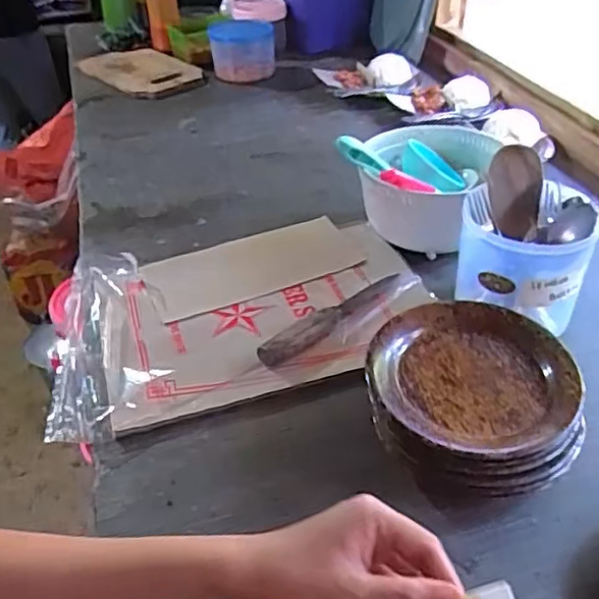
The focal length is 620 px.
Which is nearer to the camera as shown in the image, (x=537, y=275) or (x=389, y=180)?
(x=537, y=275)

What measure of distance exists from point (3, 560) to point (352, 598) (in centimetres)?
21.7

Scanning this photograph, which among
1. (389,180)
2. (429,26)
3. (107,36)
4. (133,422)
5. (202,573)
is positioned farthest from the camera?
(107,36)

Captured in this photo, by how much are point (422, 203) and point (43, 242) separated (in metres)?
1.516

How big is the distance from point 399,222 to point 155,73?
0.882 m

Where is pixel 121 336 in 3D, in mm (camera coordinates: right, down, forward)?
(-205, 43, 735)

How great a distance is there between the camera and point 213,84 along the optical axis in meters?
1.400

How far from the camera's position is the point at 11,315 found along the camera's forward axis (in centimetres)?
227.4

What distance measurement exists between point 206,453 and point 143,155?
699mm

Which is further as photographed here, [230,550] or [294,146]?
[294,146]

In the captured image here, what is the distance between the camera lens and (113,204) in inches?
40.45

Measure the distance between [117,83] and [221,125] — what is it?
423 millimetres

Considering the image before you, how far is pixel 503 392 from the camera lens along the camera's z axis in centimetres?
55.5

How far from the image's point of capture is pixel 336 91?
1278 millimetres

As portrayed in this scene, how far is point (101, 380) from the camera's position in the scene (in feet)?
2.188

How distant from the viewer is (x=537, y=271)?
632 millimetres

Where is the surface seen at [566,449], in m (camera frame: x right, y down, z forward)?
(0.226, 0.127, 0.511)

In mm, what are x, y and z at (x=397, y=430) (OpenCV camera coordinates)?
(84, 111, 522)

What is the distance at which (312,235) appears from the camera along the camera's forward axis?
0.870m

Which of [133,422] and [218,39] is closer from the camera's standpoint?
[133,422]

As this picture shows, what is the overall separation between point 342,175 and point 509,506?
62.3 centimetres

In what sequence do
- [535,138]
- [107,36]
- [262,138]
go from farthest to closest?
[107,36]
[262,138]
[535,138]

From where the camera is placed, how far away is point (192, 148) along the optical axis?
113.1 centimetres
